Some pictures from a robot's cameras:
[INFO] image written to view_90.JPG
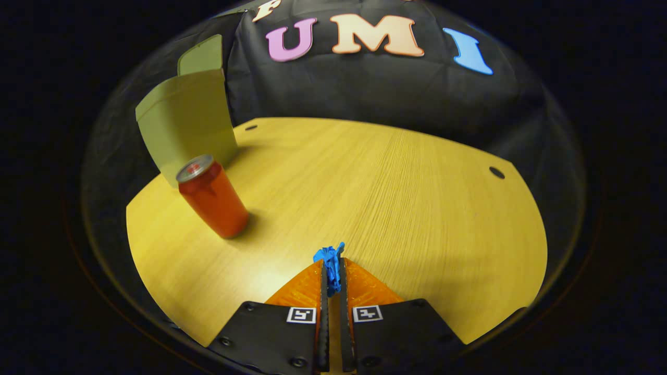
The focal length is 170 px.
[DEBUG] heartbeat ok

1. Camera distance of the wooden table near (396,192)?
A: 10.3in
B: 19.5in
A: 10.3in
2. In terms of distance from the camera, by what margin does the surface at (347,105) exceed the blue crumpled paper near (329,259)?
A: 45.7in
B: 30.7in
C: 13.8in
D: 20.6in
D: 20.6in
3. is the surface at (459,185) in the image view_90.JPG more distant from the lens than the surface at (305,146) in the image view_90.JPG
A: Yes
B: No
B: No
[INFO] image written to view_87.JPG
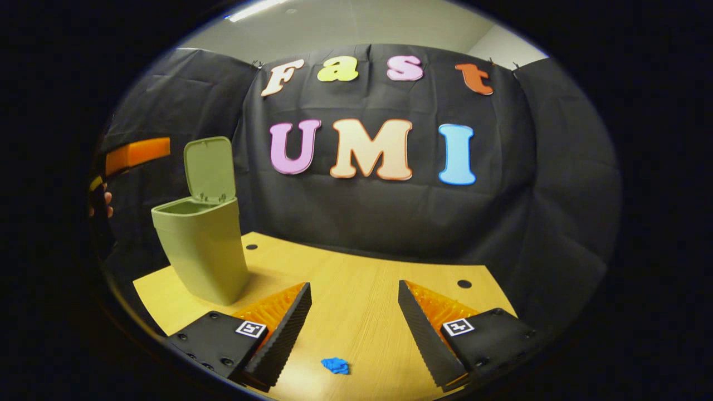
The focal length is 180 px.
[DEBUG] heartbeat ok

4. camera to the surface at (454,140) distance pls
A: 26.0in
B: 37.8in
A: 26.0in
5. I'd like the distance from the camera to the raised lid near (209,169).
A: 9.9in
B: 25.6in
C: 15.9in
C: 15.9in
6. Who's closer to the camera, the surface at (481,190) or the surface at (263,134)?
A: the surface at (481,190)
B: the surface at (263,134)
A: the surface at (481,190)
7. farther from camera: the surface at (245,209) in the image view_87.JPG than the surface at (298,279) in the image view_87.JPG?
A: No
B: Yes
B: Yes
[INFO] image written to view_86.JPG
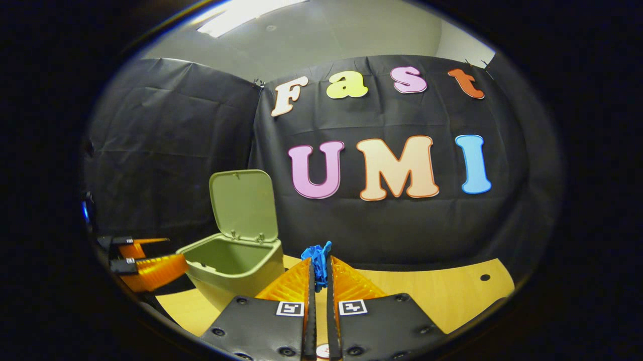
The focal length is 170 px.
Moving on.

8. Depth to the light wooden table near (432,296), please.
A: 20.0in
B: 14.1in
B: 14.1in
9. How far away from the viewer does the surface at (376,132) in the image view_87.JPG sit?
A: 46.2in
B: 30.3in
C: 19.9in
B: 30.3in
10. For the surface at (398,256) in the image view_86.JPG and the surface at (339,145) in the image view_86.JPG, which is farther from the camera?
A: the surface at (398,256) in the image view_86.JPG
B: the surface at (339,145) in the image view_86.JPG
B: the surface at (339,145) in the image view_86.JPG
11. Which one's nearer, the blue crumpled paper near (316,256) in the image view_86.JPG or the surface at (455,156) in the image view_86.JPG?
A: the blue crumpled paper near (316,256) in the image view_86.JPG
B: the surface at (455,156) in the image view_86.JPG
A: the blue crumpled paper near (316,256) in the image view_86.JPG
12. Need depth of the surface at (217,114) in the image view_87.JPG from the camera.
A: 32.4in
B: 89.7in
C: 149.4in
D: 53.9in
A: 32.4in
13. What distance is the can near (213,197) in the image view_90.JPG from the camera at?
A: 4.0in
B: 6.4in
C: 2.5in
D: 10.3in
B: 6.4in
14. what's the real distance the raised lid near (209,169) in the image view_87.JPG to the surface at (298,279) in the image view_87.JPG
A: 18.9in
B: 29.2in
A: 18.9in
